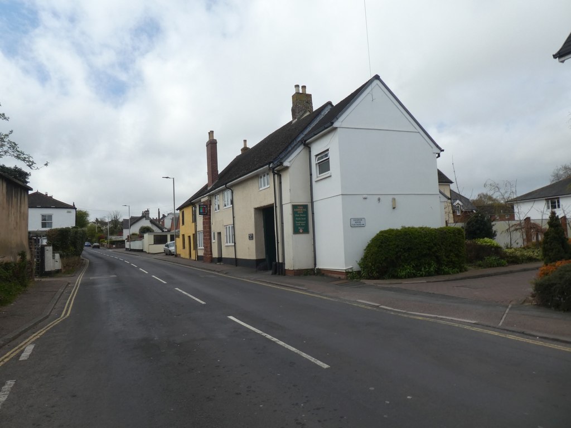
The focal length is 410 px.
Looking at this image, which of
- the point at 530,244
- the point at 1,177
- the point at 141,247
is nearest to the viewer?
the point at 1,177

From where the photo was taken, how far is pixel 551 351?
6172 millimetres

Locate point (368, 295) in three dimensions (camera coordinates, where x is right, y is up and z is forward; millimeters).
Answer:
(2534, -2483, 12445)

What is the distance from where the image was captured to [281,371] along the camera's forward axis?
5.66 metres

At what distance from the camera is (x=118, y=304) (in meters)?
12.6

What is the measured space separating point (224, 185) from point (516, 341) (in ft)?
73.1

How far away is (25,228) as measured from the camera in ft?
62.2

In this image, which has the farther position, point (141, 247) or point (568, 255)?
point (141, 247)

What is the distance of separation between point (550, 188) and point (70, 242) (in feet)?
149

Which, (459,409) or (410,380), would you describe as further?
(410,380)

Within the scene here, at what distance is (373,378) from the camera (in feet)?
17.1

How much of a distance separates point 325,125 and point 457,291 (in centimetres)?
865

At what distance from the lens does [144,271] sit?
83.4 feet

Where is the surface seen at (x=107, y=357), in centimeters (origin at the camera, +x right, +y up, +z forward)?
(-294, -237, 676)

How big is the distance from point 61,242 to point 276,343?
2940 centimetres

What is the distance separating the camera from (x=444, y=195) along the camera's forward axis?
2981 cm

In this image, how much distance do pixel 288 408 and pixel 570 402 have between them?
2.98 m

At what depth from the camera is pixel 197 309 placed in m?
11.1

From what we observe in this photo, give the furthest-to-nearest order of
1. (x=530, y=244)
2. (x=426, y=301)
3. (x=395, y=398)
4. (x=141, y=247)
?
(x=141, y=247) → (x=530, y=244) → (x=426, y=301) → (x=395, y=398)

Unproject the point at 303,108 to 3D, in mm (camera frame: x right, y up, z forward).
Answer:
(1099, 6614, 25625)

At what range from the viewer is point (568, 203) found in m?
38.9

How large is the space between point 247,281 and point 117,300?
6134mm

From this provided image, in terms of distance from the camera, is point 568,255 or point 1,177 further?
point 1,177
